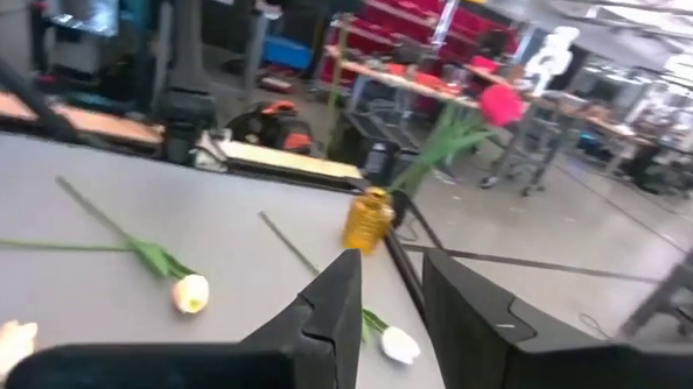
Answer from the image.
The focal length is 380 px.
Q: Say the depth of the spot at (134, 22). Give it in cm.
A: 226.8 centimeters.
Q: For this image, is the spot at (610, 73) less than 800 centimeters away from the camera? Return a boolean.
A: True
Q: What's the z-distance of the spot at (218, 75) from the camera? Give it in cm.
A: 285.8 centimeters.
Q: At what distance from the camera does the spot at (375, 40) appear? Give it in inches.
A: 145.1 inches.
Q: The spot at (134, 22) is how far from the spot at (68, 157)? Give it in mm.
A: 2128 millimeters.
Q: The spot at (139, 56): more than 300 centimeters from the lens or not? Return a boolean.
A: False
